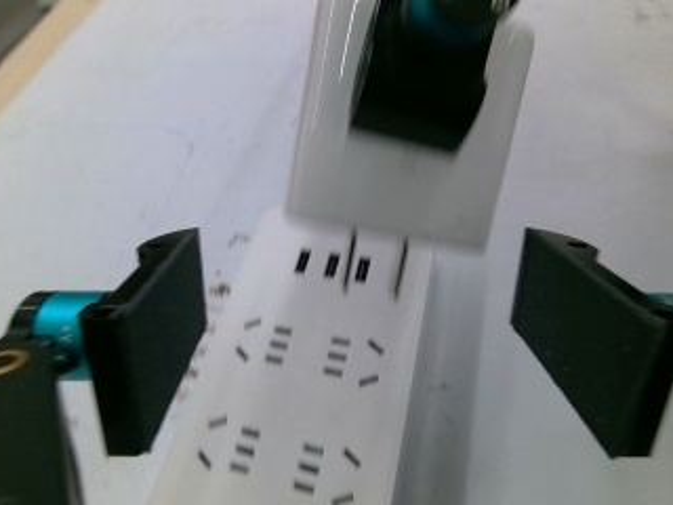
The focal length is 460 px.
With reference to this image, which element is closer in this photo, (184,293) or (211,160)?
(184,293)

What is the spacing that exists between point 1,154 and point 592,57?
445 mm

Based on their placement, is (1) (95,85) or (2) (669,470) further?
(1) (95,85)

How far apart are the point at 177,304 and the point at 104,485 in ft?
0.499

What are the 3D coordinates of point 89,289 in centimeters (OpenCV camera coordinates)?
(-14.4, 2.1, 25.8)

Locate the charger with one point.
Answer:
(411, 135)

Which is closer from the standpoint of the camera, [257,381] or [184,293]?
[184,293]

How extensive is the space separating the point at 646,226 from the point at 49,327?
254 mm

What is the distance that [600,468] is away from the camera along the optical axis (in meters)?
0.171

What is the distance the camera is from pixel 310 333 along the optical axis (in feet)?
0.617

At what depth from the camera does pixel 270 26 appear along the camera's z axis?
0.401 meters

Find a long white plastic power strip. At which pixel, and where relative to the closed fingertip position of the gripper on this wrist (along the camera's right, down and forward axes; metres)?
(316, 388), offset (-0.014, 0.046, 0.062)

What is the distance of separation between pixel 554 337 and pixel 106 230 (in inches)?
10.66

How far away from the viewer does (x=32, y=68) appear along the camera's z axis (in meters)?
0.428

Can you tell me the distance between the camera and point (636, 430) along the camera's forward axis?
7.5cm

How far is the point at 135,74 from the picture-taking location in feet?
1.278

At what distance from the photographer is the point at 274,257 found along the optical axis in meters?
0.214

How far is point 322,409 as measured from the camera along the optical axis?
170 mm

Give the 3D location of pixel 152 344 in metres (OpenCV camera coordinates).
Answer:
(-0.033, 0.016, 0.079)
